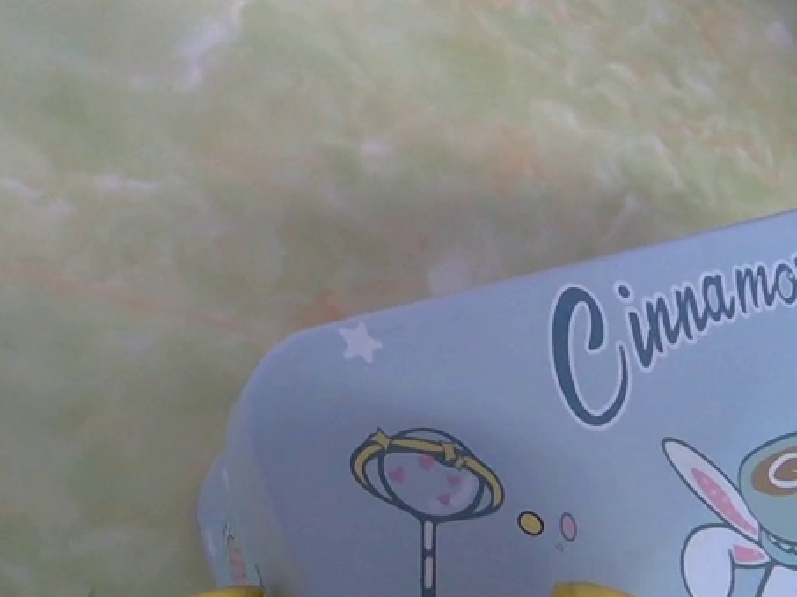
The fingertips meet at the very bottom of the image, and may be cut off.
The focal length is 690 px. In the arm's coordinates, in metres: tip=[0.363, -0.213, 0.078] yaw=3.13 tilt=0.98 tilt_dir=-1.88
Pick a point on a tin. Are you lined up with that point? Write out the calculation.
Tin: pixel (627, 522)
Spot straight below the gripper: (405, 578)
Gap right in the picture ≈ 0.034 m
Gap up in the picture ≈ 0.009 m
Picture right, in the arm's axes = (cos(yaw), sin(yaw)) = (cos(3.13), sin(3.13)) = (-1.000, 0.012)
Picture up, in the arm's axes = (-sin(yaw), cos(yaw)) = (-0.012, -1.000)
Move = gap right · picture right + gap up · picture up = 0.034 · (-1.000, 0.012) + 0.009 · (-0.012, -1.000) = (-0.034, -0.009) m
Target = tip + move = (0.363, -0.213) + (-0.034, -0.009) = (0.329, -0.222) m
Length of the move = √((-0.034)² + (-0.009)²) = 0.035 m
Lined up (within 0.02 m)? 0.035 ≥ 0.02, so no
